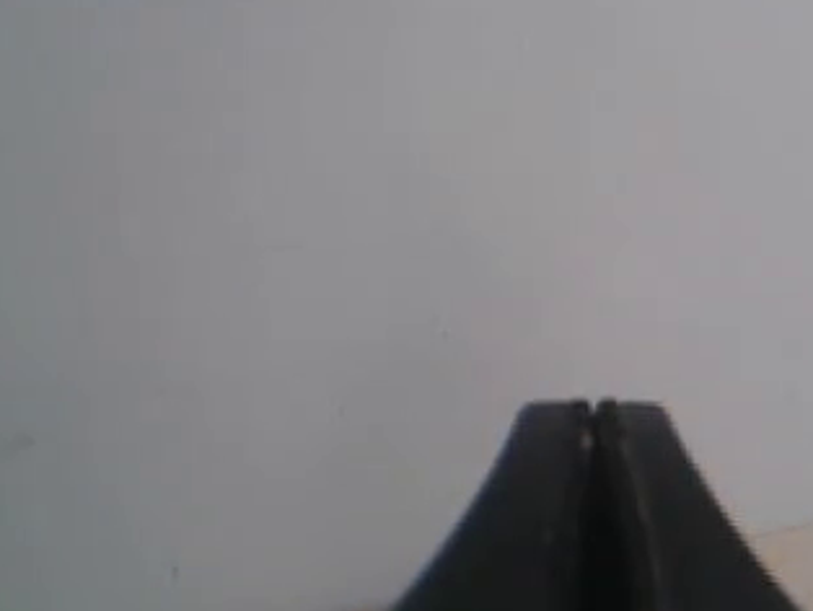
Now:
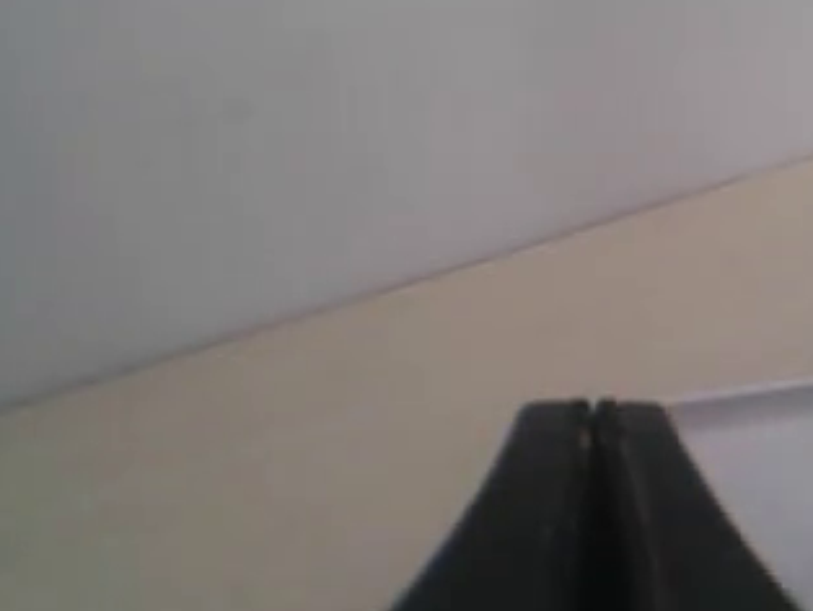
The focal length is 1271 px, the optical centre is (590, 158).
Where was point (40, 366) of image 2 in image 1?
out of view
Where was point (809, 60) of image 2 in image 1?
hidden
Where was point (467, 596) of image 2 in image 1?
on the gripper
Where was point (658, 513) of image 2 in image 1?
on the gripper
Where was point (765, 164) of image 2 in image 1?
hidden
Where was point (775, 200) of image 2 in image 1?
out of view
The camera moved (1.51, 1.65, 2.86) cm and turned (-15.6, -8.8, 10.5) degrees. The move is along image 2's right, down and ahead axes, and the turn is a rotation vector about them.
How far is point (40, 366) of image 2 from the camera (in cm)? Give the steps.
In image 1: out of view, so can't triangulate
Estimated depth ≈ 63.2 cm
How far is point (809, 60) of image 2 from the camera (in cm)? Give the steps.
In image 1: hidden, so can't triangulate
Estimated depth ≈ 76.8 cm
